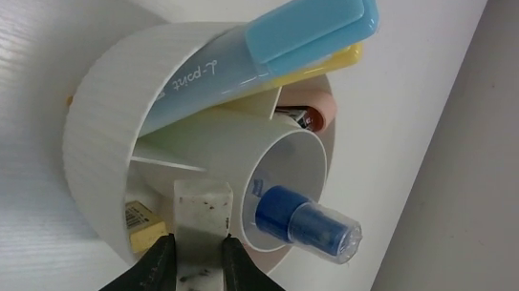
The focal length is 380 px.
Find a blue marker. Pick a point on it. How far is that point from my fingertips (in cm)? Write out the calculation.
Where the fingertips would meet: at (199, 244), depth ~ 14.9 cm
Blue marker: at (335, 15), depth ~ 12.9 cm
Ahead = object depth - fingertip depth = 12.9 - 14.9 = -2.0 cm
Right of the fingertips ~ 4.8 cm
Down from the fingertips ~ -8.2 cm
Straight-line distance = sqrt(ahead**2 + right**2 + down**2) = sqrt((-2.0)**2 + 4.8**2 + (-8.2)**2) = 9.7 cm
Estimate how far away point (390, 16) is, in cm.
40.0
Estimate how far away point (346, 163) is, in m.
0.446
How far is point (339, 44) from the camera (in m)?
0.136
